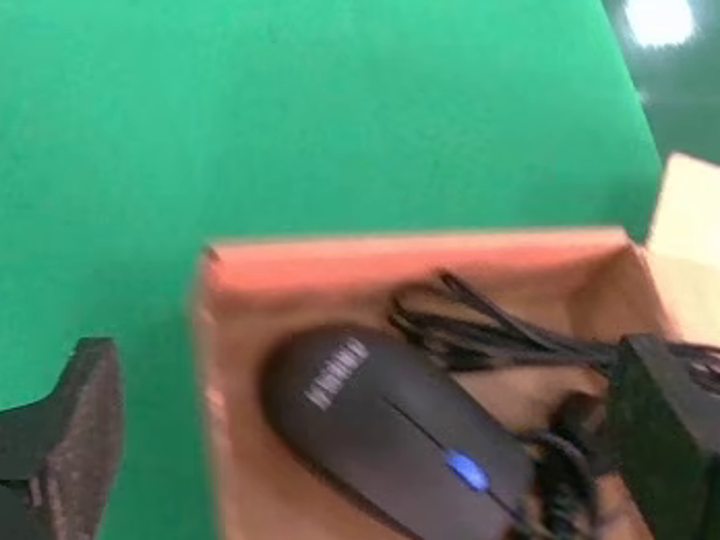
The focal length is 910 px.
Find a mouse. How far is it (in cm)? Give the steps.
Location: (394, 435)
Opposite edges: (280, 346), (515, 523)
Size in pixels = √((515 − 280)² + (523 − 346)²) = 294 px
True size ≈ 10.7 cm
Depth = focal length × true size ÷ size in pixels = 910 × 10.7 ÷ 294 = 33.1 cm
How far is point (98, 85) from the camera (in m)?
0.388
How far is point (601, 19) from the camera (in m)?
0.496
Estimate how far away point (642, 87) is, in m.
0.496
